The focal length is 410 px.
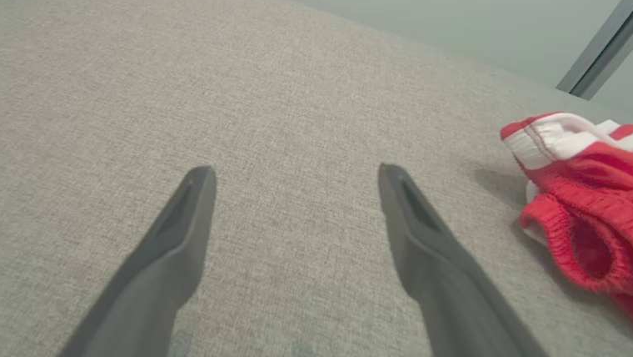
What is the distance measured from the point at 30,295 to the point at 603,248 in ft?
0.81

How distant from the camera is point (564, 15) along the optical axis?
0.64m

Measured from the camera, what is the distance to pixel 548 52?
680mm

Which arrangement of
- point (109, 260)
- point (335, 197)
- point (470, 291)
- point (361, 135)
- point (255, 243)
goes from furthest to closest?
point (361, 135) > point (335, 197) > point (255, 243) > point (109, 260) > point (470, 291)

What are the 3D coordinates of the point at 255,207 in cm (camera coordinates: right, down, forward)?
(-2.8, 1.4, 19.7)

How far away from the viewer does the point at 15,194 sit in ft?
0.57

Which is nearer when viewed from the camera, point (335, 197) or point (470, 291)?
point (470, 291)

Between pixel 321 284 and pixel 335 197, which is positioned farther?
pixel 335 197

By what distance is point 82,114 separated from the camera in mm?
213

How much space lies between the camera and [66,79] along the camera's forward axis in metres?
0.23

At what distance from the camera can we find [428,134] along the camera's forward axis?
274 millimetres

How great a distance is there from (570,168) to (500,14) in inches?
20.96

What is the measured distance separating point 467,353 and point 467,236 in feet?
0.53

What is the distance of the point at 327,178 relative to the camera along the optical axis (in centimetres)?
22.1

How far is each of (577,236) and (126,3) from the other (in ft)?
1.14

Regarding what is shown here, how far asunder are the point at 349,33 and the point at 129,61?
0.676ft

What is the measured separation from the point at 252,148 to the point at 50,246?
0.342ft

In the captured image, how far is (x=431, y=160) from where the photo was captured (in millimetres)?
254

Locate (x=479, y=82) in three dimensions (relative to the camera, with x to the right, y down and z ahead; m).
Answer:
(0.149, -0.088, 0.372)

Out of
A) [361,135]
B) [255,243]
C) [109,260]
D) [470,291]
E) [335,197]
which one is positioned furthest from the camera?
[361,135]

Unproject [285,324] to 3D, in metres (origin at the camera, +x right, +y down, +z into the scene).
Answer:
(-0.012, 0.057, 0.165)

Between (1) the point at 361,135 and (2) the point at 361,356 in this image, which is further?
(1) the point at 361,135

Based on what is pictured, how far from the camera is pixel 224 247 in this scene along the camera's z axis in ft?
0.59
